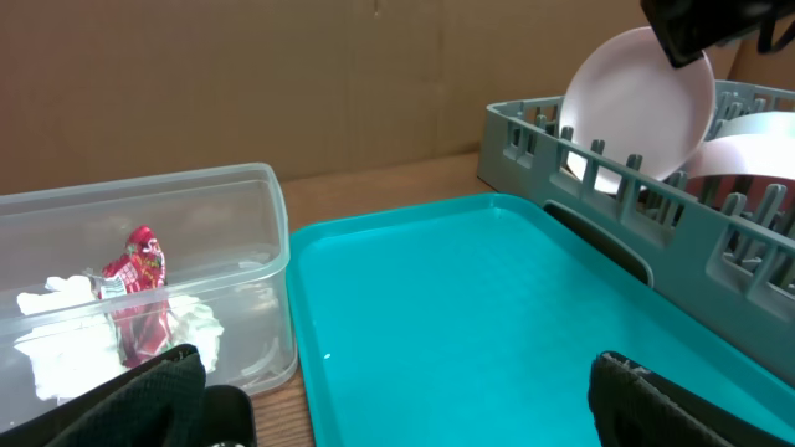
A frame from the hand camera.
Looking down the gripper's axis, the fingertips are behind the teal tray at <498, 309> by 8.5 inches.
The TCP must translate sideways to align with the teal tray at <498, 309>, by 3.5 inches to the right.
